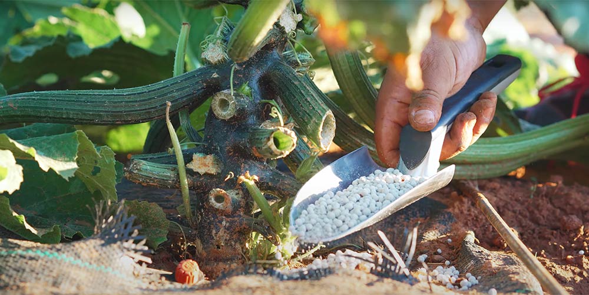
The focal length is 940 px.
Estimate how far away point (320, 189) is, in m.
0.741
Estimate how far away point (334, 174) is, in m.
0.761
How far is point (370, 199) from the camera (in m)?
0.715
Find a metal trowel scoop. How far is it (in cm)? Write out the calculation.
Pixel: (410, 150)
Edge pixels: (302, 239), (519, 67)
Apparent span = sqrt((519 - 302)**2 + (239 - 67)**2) = 277 px
Real span ~ 23.0 cm
Depth = focal length * real span / apparent span = 940 * 23.0 / 277 = 78.1 cm
